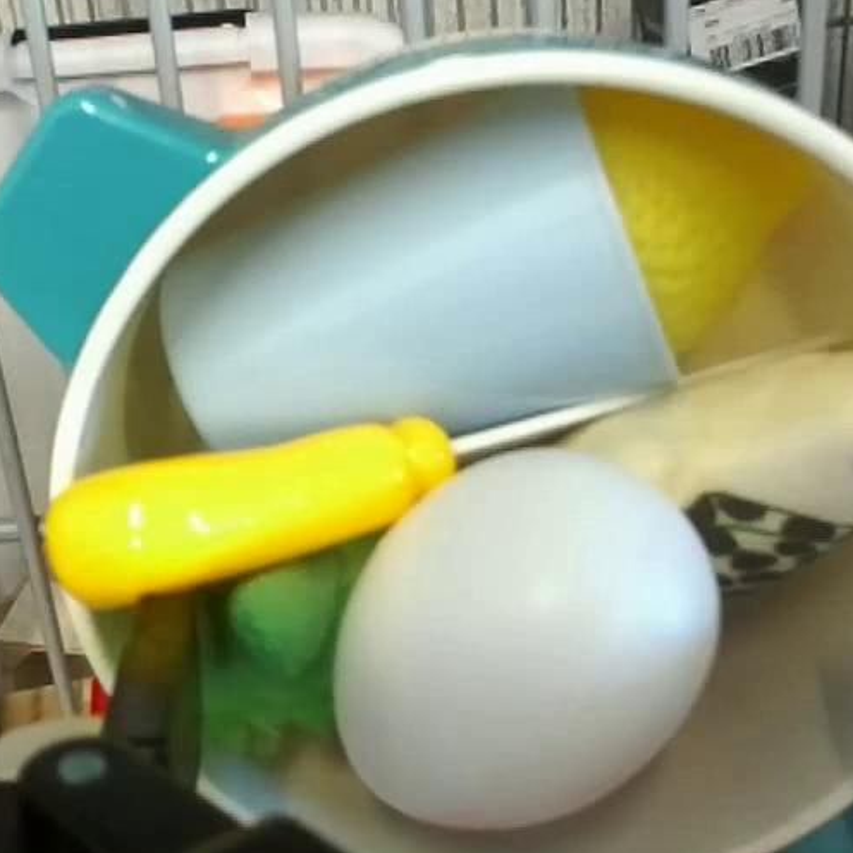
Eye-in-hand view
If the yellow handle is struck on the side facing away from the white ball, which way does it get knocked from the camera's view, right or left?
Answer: right
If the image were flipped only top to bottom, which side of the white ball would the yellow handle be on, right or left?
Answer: left
